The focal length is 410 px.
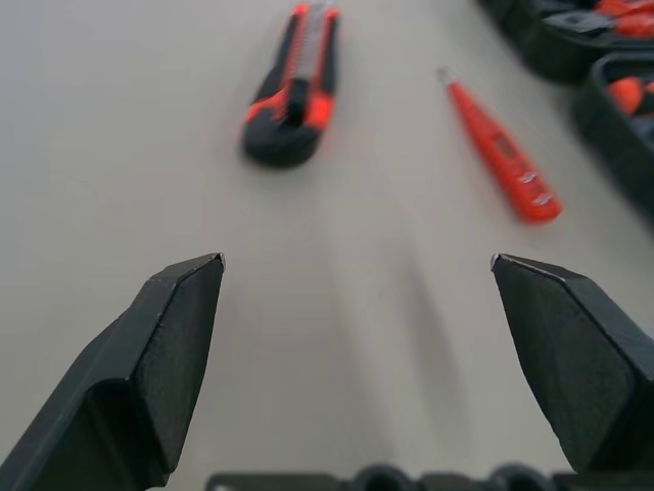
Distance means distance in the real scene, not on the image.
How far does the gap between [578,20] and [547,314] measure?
0.251 m

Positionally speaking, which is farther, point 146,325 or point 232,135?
point 232,135

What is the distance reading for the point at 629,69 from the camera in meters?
0.225

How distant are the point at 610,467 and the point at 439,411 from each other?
0.070 meters

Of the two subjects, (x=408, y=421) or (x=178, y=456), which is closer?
(x=178, y=456)

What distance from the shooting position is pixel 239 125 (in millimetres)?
192

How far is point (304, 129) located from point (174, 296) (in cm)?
12.7

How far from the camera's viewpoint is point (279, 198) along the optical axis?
172mm

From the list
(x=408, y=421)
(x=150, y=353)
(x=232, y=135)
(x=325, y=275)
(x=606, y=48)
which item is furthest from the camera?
(x=606, y=48)

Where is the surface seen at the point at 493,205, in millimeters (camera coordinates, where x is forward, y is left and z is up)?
(184, -77, 20)

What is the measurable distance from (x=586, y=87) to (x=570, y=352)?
0.205 m

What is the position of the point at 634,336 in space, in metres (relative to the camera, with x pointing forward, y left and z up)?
(0.063, -0.049, -0.014)

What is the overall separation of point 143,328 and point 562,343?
0.242ft

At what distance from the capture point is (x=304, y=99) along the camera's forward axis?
0.186 metres

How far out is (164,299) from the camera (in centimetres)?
7.1

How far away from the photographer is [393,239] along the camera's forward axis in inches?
6.59

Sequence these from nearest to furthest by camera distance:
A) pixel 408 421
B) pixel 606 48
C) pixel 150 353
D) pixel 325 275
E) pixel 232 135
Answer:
pixel 150 353
pixel 408 421
pixel 325 275
pixel 232 135
pixel 606 48

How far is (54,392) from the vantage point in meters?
0.058

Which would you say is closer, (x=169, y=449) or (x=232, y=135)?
(x=169, y=449)

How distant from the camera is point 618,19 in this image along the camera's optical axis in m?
0.250

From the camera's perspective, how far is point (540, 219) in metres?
0.178

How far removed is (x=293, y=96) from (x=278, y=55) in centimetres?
4.3

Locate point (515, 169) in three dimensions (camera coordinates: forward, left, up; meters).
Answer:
(0.188, -0.089, 0.037)
